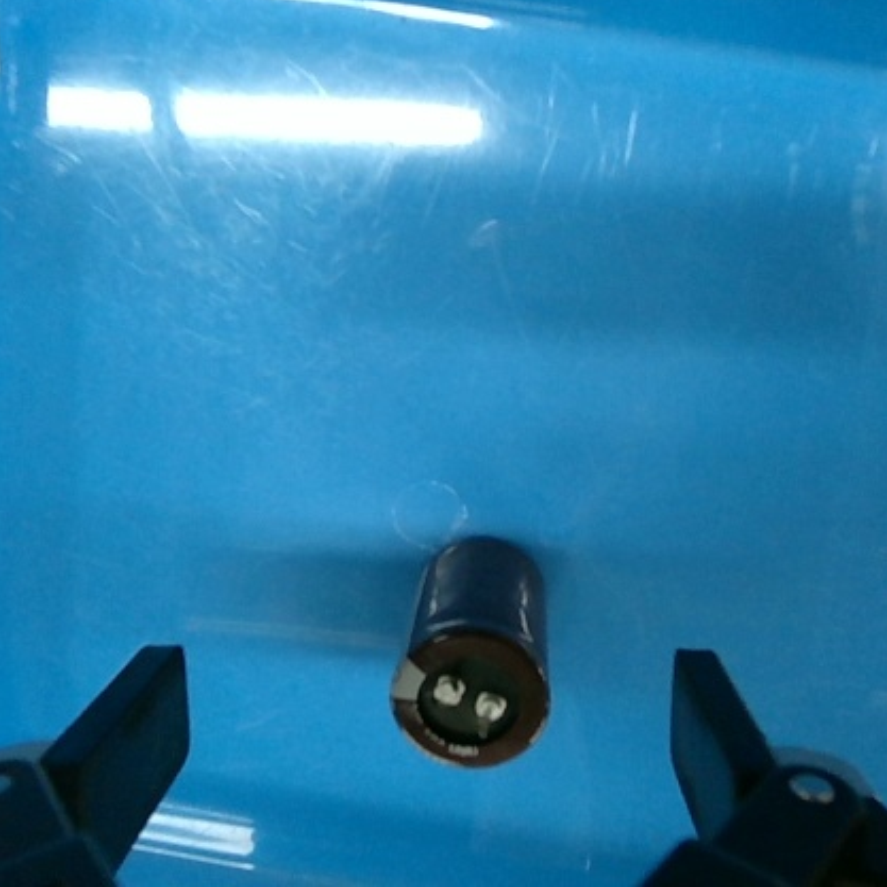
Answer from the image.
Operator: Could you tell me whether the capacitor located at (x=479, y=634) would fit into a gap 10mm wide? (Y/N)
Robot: N
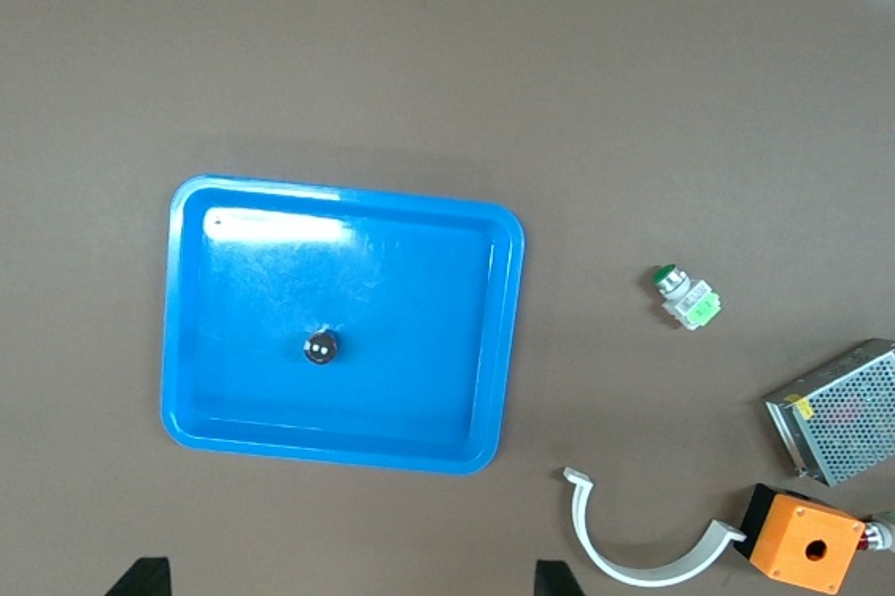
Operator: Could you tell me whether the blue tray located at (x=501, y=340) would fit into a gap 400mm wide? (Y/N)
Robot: Y
